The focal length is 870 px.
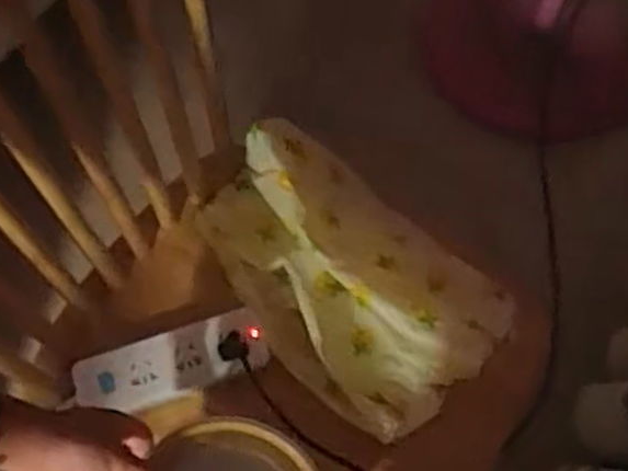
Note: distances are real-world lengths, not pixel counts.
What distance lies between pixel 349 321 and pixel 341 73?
0.89 metres

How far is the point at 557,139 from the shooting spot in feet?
4.94

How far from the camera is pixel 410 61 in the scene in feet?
5.25

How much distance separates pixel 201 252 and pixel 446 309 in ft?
0.81

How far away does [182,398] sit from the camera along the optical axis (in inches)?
31.08

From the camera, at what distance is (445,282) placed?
0.83 meters

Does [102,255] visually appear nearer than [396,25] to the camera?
Yes

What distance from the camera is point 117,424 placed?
2.072 feet

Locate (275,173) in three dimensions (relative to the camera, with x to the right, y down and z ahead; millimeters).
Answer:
(-35, -57, 800)

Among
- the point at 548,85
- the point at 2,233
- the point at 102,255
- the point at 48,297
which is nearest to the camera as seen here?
the point at 2,233

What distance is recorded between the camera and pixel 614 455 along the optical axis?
105.9 cm

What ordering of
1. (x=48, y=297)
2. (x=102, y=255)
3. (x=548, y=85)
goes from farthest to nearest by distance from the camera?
(x=548, y=85)
(x=102, y=255)
(x=48, y=297)

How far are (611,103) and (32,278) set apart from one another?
1.08m

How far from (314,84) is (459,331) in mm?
976

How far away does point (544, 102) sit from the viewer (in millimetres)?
1504

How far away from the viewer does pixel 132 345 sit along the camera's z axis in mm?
779

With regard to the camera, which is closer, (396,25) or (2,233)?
(2,233)

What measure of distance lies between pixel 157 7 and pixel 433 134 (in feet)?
2.97

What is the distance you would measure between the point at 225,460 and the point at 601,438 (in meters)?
0.57

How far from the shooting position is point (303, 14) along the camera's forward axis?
162.8cm

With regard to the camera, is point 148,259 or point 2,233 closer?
point 2,233

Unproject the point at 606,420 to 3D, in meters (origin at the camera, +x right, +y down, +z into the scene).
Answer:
(0.351, 0.222, 1.051)

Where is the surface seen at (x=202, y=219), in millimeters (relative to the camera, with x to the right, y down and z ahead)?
(-109, -16, 851)
